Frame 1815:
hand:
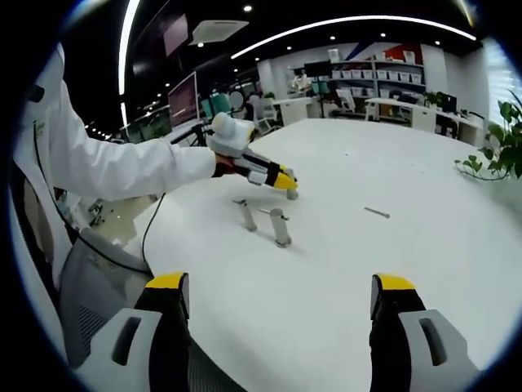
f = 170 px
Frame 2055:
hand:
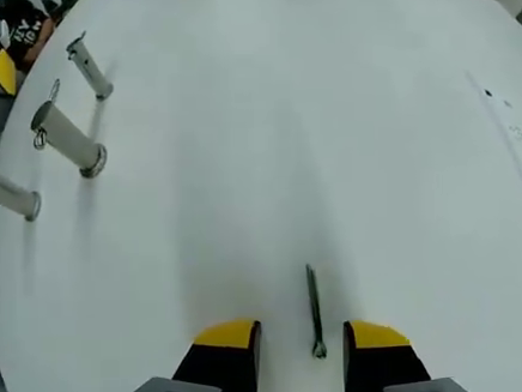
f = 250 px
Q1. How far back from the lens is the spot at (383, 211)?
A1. ~0.139 meters

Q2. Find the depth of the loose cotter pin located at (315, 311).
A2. ~0.122 meters

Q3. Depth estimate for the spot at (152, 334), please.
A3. ~0.120 meters

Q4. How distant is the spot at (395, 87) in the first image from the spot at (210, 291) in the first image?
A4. ~5.523 meters

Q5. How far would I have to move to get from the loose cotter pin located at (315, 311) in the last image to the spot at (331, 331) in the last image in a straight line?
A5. ~0.015 meters

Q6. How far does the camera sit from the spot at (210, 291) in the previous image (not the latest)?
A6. ~0.222 meters

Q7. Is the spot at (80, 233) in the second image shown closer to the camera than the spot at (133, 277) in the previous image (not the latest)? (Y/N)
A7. Y

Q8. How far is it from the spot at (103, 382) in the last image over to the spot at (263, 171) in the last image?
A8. ~0.176 meters

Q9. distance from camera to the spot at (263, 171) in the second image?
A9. ~0.150 meters

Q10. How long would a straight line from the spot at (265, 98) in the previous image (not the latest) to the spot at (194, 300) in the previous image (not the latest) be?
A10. ~4.570 meters

